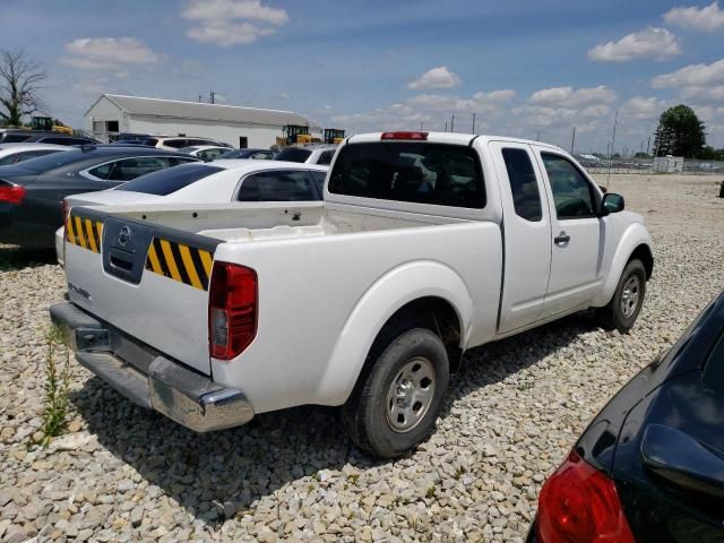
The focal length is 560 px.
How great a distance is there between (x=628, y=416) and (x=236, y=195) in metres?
5.56

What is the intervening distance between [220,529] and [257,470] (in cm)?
49

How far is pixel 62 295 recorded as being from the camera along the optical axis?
6.24 m

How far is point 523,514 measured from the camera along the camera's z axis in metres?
2.96

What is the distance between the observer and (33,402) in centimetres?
382

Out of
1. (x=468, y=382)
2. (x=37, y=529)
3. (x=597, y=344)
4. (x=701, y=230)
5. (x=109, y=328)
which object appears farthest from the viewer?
(x=701, y=230)

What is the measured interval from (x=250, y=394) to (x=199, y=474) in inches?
36.7

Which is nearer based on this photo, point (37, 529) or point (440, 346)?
point (37, 529)

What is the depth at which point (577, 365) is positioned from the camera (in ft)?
16.1

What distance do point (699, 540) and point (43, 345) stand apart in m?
4.97

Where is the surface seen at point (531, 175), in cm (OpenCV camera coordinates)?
(128, -72, 420)

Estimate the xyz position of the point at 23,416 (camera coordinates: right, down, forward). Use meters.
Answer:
(-2.21, 0.95, 3.63)

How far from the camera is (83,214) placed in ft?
10.8

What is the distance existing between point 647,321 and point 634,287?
68 centimetres

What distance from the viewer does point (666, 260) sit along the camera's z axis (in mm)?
9969

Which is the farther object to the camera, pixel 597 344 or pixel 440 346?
pixel 597 344

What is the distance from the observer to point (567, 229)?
14.6 feet

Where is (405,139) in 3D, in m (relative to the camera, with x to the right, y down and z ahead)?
(0.33, -1.01, 4.26)

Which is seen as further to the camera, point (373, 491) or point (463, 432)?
point (463, 432)

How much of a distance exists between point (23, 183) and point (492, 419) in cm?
660

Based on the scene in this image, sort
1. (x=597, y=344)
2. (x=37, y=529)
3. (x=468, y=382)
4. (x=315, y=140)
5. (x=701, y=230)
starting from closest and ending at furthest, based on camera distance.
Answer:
1. (x=37, y=529)
2. (x=468, y=382)
3. (x=597, y=344)
4. (x=701, y=230)
5. (x=315, y=140)

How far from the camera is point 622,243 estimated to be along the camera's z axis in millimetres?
5297

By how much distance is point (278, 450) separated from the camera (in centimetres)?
337
